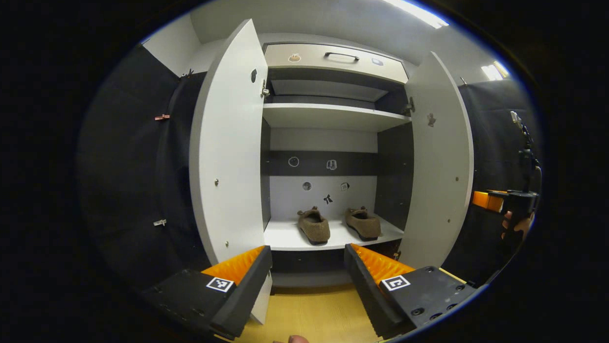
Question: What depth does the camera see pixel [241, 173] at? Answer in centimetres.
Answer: 25.7 centimeters

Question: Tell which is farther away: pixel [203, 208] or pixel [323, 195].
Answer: Pixel [323, 195]

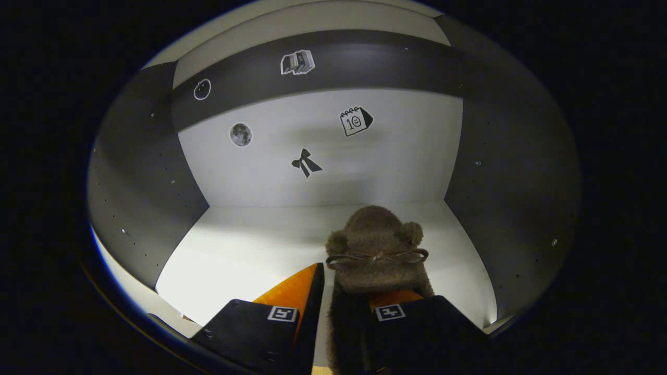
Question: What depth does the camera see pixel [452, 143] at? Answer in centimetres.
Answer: 21.1 centimeters

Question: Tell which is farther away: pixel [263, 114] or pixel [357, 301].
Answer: Pixel [263, 114]

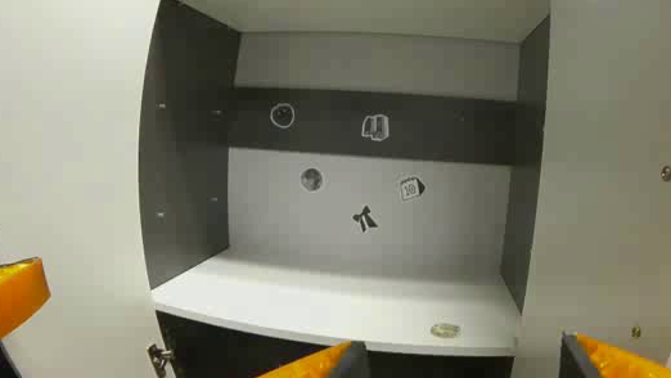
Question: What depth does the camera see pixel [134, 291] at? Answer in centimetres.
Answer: 46.8 centimeters

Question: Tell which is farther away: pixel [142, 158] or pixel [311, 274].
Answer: Pixel [311, 274]

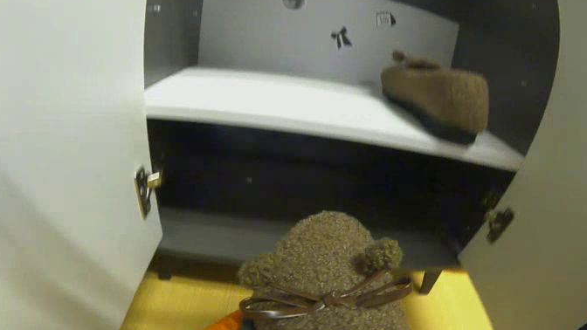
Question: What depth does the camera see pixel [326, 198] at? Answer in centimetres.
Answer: 46.8 centimeters

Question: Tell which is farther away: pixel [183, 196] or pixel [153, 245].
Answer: Pixel [183, 196]

